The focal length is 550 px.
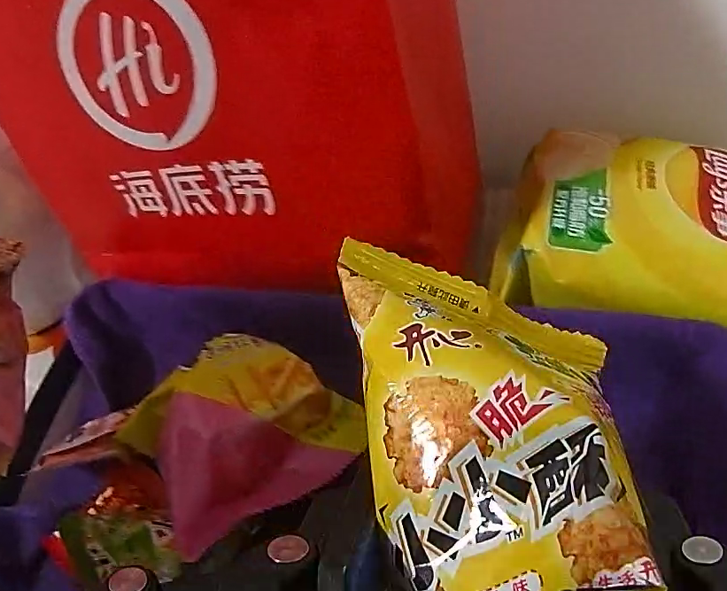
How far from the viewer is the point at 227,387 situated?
18.1 cm

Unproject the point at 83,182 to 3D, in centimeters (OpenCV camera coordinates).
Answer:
(-14.9, -5.7, 25.4)

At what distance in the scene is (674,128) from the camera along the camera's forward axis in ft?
0.89

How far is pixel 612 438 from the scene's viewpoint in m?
0.07

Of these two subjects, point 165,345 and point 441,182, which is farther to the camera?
point 165,345

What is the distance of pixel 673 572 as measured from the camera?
0.206 ft

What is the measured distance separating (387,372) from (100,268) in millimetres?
271

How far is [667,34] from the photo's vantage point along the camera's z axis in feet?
0.78

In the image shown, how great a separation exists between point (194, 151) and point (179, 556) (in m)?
0.15

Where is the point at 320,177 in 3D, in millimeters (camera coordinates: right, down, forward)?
(-17, -44, 205)

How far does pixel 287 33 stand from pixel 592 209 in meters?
0.15

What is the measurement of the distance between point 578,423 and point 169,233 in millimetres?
235

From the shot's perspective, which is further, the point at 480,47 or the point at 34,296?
the point at 34,296

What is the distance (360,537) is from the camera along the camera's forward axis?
0.271 ft

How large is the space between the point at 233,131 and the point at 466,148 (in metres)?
0.12

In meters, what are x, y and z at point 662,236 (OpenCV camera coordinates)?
(0.127, -0.027, 0.209)

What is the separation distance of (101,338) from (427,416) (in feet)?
0.82

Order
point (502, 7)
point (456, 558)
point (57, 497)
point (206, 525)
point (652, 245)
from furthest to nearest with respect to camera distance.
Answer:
point (502, 7)
point (57, 497)
point (652, 245)
point (206, 525)
point (456, 558)

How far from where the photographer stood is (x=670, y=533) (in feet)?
0.23

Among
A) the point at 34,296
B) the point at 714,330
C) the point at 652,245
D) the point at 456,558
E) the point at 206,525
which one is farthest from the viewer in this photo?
the point at 34,296

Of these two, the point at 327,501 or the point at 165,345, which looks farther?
the point at 165,345

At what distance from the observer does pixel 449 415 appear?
83 millimetres

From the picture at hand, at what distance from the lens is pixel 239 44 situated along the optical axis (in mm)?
172
